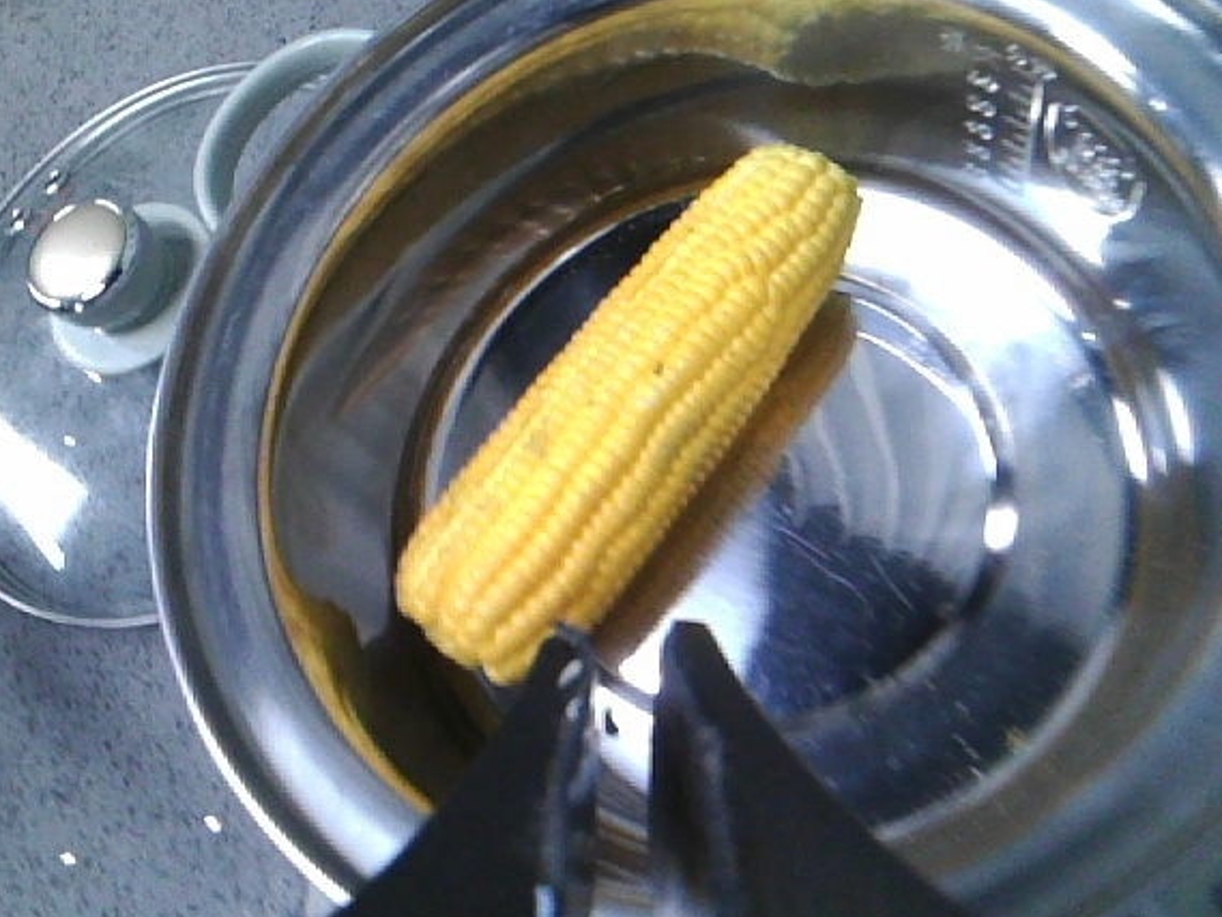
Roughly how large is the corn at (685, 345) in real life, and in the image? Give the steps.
Actual size ≈ 15.0 cm
Opposite edges: (446, 654), (828, 162)
Size in the image = sqrt((828 - 446)^2 + (654 - 162)^2) = 623 px
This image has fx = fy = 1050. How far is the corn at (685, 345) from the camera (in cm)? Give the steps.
Distance from the camera = focal length * actual size / size in the image = 1050 * 15.0 / 623 = 25.3 cm
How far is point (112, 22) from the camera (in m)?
0.491
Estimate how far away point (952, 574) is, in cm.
26.3
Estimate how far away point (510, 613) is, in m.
0.239
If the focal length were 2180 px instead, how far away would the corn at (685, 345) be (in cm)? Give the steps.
Distance from the camera = focal length * actual size / size in the image = 2180 * 15.0 / 623 = 52.5 cm
